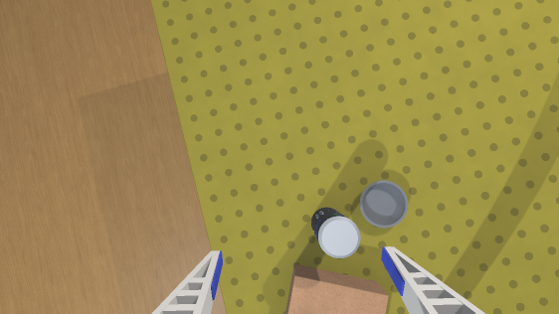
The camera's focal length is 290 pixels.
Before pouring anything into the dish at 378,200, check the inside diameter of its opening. around 2.7 inches
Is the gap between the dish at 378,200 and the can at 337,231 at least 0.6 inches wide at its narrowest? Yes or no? yes
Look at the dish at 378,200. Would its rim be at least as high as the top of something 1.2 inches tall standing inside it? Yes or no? no
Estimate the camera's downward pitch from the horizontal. around 85 deg
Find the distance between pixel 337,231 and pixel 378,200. around 6.3 inches
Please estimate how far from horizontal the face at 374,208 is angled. around 1 deg
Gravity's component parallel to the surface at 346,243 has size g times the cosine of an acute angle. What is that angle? around 90 deg
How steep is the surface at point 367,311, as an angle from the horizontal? around 0 deg
